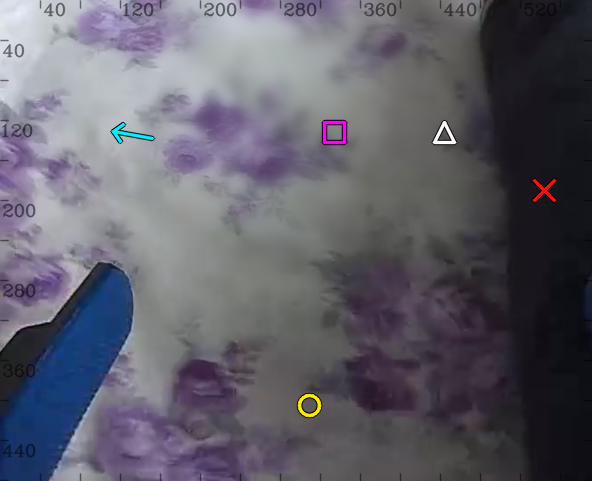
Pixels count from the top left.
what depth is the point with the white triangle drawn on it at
192 mm.
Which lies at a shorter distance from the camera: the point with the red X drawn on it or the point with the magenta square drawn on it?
The point with the red X drawn on it.
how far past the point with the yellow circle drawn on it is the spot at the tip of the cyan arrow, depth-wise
40 mm.
